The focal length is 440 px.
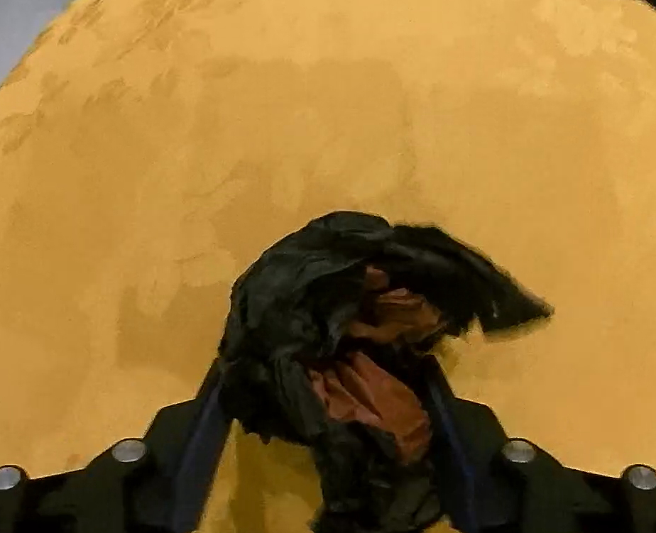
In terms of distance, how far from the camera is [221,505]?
116mm

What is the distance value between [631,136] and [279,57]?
0.609 ft

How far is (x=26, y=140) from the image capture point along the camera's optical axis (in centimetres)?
18.4

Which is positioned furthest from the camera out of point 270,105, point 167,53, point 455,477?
point 167,53

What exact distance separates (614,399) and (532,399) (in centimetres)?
3.4

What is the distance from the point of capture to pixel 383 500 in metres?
0.09

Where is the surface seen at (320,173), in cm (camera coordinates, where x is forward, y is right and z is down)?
(16.8, -0.3, -3.6)

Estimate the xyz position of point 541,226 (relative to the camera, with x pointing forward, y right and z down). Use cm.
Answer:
(15.6, 8.3, -1.6)

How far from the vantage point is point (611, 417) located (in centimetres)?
12.3

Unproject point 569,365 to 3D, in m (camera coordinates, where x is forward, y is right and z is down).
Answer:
(0.132, 0.083, 0.034)

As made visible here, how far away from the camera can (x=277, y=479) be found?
0.12 meters

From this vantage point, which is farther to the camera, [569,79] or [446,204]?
[569,79]

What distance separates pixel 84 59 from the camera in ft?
0.69

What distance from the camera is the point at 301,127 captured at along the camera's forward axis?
17.8cm

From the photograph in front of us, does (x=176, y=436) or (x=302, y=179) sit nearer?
(x=176, y=436)

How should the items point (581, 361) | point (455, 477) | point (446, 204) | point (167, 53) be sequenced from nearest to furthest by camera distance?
point (455, 477)
point (581, 361)
point (446, 204)
point (167, 53)

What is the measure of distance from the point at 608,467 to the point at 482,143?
5.43 inches

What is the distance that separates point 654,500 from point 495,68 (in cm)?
20.5

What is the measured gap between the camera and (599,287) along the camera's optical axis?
14.4cm

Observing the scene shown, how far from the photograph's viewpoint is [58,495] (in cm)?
6.5

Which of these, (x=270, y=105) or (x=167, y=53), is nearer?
(x=270, y=105)

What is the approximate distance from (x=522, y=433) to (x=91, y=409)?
0.468 ft

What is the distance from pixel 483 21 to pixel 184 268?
21.4 cm
